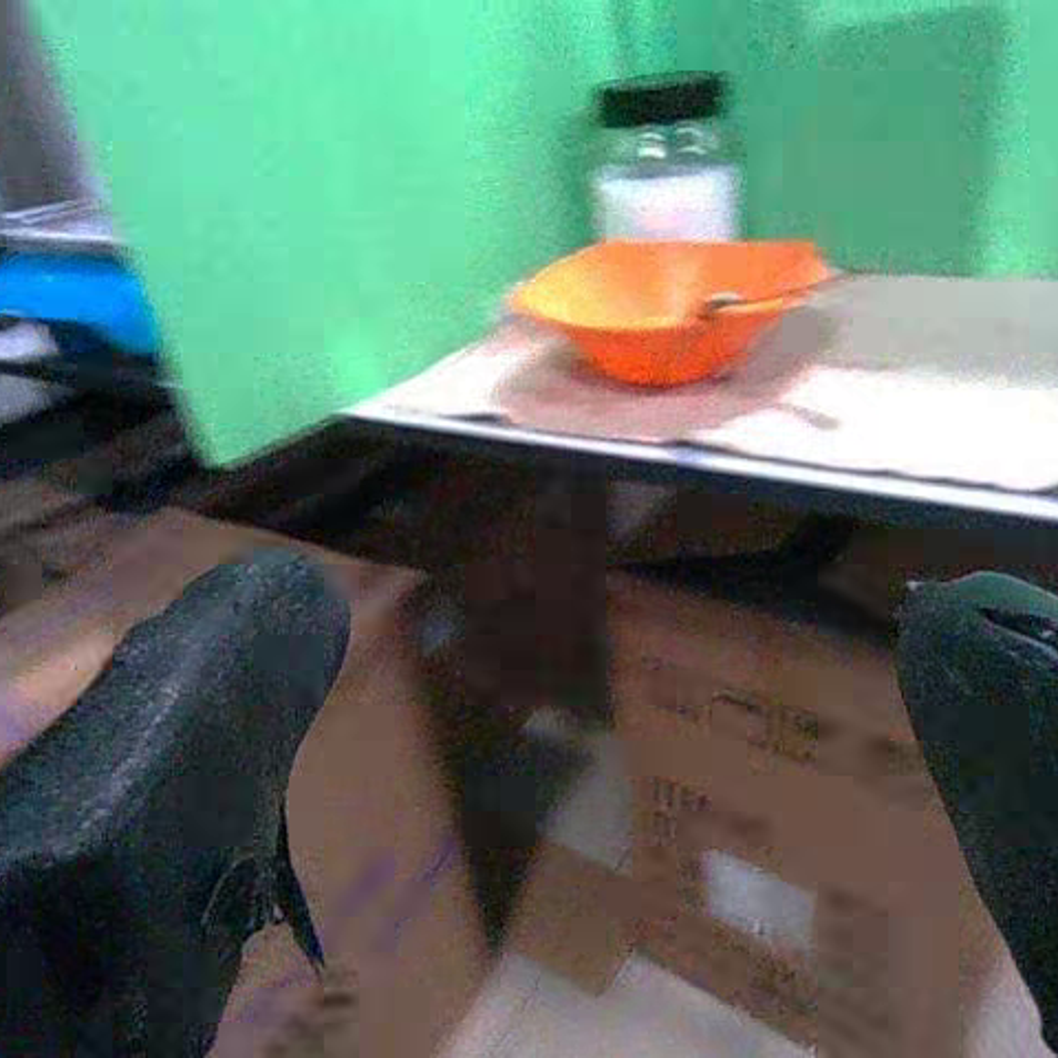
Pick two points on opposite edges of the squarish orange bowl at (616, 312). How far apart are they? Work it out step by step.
True size ≈ 15.0 cm
Endpoints: (519, 312), (781, 312)
Size in pixels = 781 - 519 = 262 px
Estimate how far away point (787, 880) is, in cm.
75.3
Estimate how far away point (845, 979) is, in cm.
76.6
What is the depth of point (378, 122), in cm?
55.6
